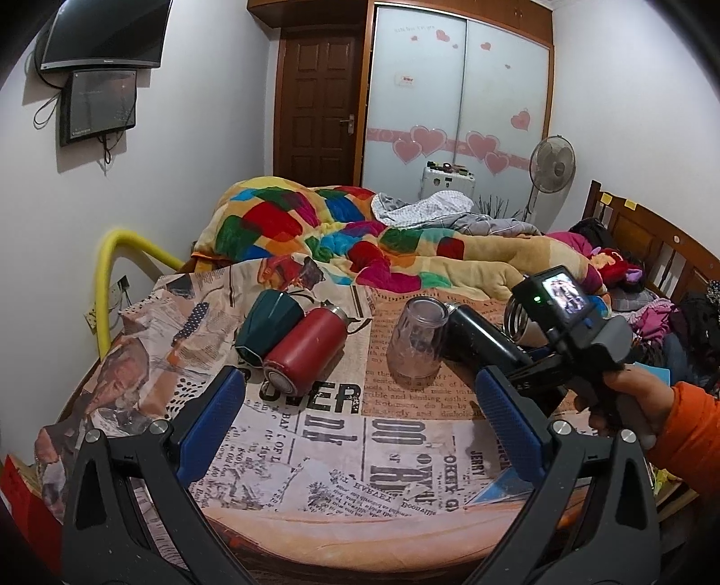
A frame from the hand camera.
**What's the distance between the spot at column 157, row 164 and the spot at column 463, row 166, in m?**
~1.98 m

**camera to the spot at column 267, row 110 distance pls
Use m.**
~2.28 m

**Estimate the distance that separates the spot at column 523, row 321 and the spot at column 267, row 110. Use m.**
~2.94 m

